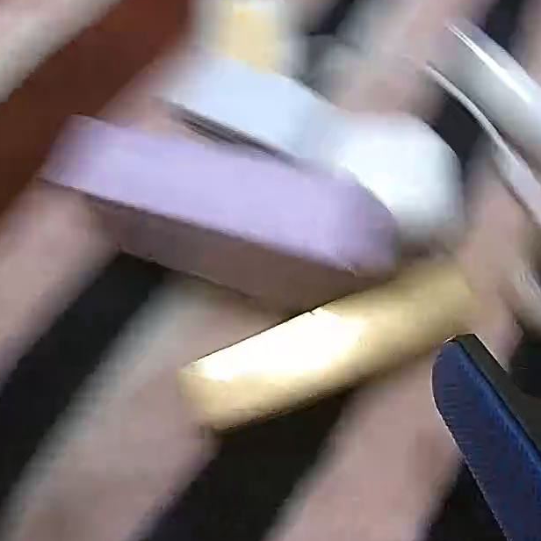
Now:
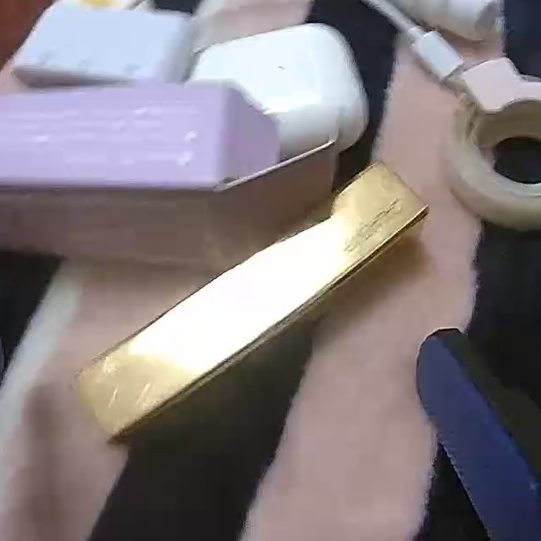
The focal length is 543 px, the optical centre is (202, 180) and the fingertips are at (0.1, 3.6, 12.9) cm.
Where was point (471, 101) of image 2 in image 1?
[535, 225]
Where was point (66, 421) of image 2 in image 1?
[161, 409]
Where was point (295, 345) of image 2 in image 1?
[354, 389]
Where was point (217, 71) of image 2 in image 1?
[340, 152]
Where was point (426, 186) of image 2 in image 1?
[483, 287]
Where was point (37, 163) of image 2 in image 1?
[193, 207]
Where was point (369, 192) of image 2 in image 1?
[438, 286]
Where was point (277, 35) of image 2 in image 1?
[392, 131]
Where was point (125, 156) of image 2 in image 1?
[268, 220]
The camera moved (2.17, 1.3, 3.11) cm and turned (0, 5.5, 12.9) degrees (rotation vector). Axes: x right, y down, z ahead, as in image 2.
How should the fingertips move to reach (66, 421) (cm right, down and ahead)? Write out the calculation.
Same point in image 1: (161, 409)
Lens distortion: too large to triangulate
Depth ~ 12.0 cm
Right of the camera ~ -3.3 cm
Down from the camera ~ 5.9 cm
From the fingertips = (right, down, depth) - fingertips = (-3.3, 5.9, 12.0) - (0.1, 3.6, 12.9) = (-3.4, 2.3, -0.9) cm
Would the fingertips close on that exact spot? no
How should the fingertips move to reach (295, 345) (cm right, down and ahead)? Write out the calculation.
Same point in image 1: (354, 389)
Lens distortion: too large to triangulate
Depth ~ 11.8 cm
Right of the camera = (x - centre x) * depth / focal length = (295 - 202) * 11.8 / 543 = 2.0 cm
Down from the camera = (y - centre y) * depth / focal length = (345 - 180) * 11.8 / 543 = 3.6 cm
From the fingertips = (right, down, depth) - fingertips = (2.0, 3.6, 11.8) - (0.1, 3.6, 12.9) = (1.9, 0.0, -1.1) cm
Would the fingertips close on that exact spot? maybe
